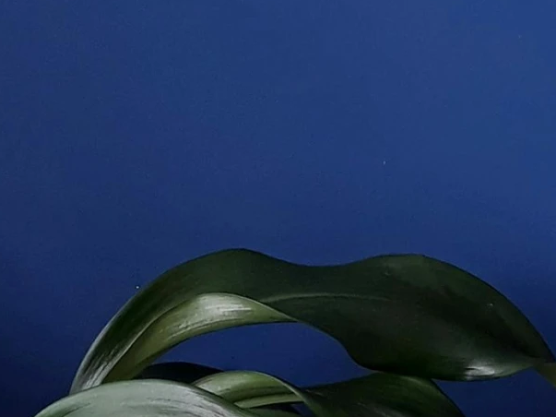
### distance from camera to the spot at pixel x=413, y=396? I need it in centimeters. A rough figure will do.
Its depth is about 131 centimetres.

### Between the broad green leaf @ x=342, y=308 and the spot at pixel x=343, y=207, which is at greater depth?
The spot at pixel x=343, y=207, I'd say.

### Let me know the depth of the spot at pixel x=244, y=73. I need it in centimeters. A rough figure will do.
I'd say 149 centimetres.

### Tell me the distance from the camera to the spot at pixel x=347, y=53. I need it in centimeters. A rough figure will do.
Roughly 149 centimetres.

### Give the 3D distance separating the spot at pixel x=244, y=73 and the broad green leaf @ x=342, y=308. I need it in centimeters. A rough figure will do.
Just about 27 centimetres.

